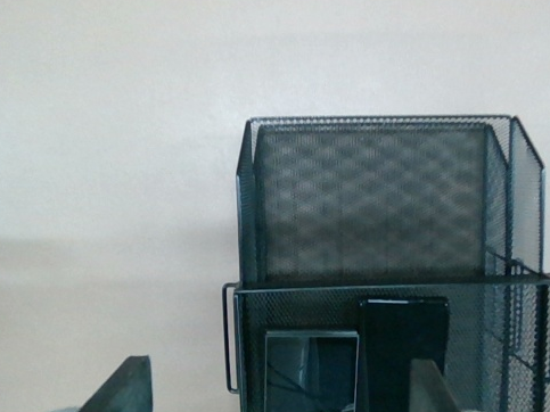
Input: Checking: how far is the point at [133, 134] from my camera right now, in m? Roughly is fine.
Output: It's about 0.48 meters away.
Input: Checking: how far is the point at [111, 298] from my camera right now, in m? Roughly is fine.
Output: It's about 0.49 meters away.
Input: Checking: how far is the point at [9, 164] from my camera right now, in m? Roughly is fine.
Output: It's about 0.49 meters away.
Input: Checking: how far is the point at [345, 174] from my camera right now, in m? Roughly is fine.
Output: It's about 0.46 meters away.
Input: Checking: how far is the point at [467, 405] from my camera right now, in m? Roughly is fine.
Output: It's about 0.47 meters away.
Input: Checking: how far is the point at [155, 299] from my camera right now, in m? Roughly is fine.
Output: It's about 0.49 meters away.
